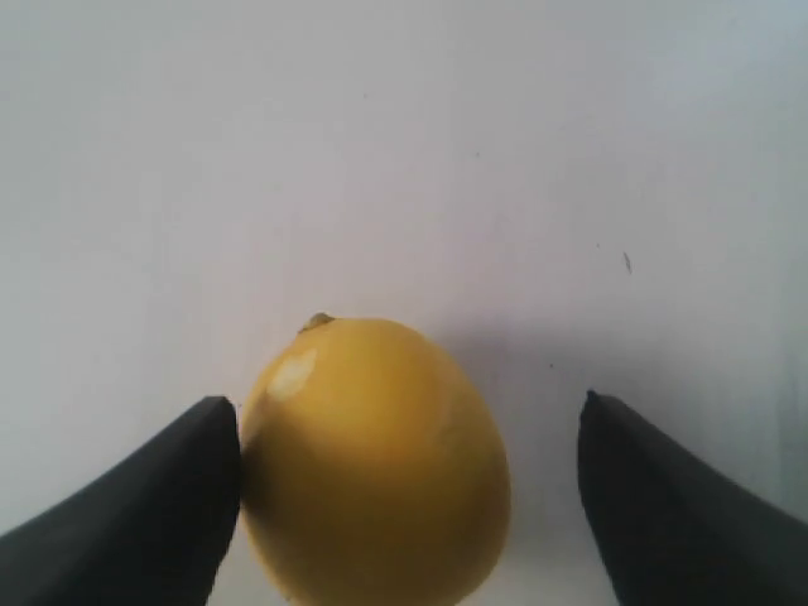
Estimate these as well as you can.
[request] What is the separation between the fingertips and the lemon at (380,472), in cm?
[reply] Estimated at 1.2 cm.
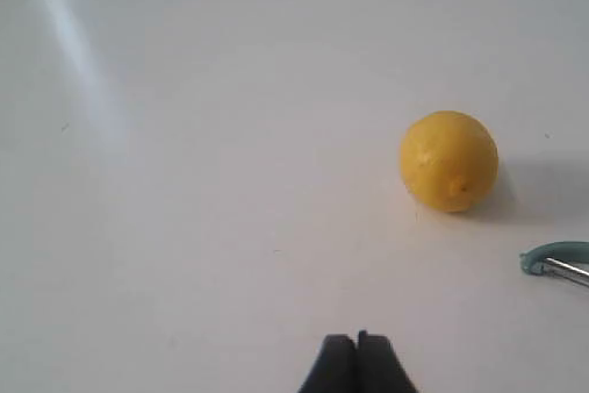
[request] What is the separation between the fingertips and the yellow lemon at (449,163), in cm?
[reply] Estimated at 18.9 cm.
